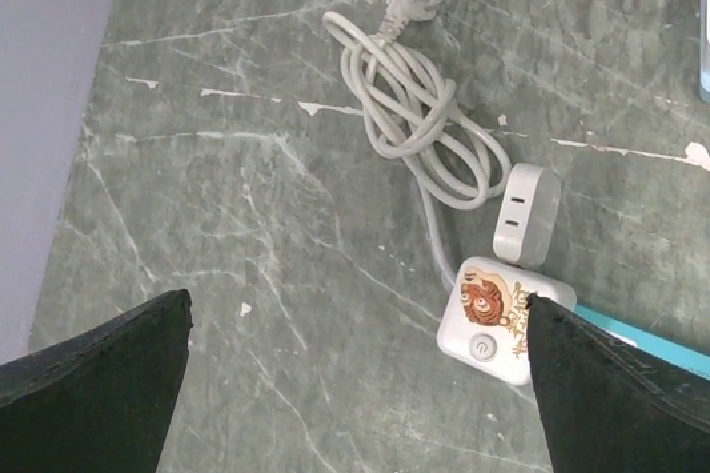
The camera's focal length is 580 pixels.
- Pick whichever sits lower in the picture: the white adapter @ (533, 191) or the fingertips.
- the fingertips
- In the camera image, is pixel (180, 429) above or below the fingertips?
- below
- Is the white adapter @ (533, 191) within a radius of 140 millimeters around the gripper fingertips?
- no
